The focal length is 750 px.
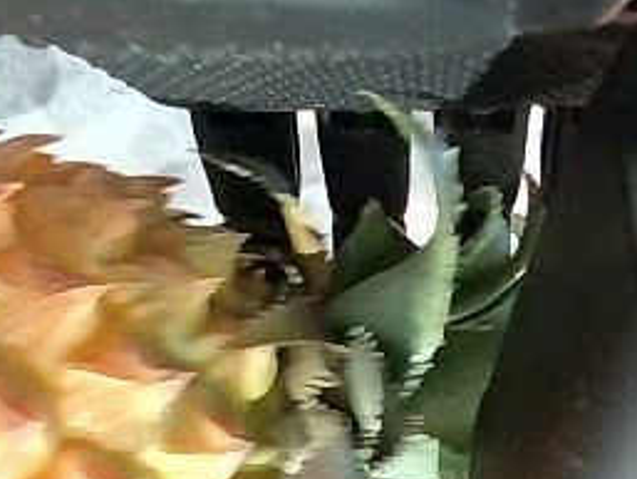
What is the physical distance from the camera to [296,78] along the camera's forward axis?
0.259ft

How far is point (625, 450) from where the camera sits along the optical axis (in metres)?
0.051

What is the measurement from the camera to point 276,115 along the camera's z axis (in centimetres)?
10.4

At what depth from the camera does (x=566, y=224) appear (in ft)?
0.192

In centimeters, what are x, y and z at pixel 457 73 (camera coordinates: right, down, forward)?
(1.4, -1.6, 7.5)

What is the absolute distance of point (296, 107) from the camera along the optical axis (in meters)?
0.092

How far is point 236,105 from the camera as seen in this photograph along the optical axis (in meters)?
0.092

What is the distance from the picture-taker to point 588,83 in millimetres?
76

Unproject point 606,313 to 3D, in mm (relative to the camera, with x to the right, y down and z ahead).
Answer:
(20, 5, 51)

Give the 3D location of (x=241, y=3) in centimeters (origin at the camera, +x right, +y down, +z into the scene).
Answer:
(-0.6, -1.8, 6.1)

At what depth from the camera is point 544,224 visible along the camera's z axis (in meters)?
0.064

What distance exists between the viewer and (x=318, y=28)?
6.4 centimetres
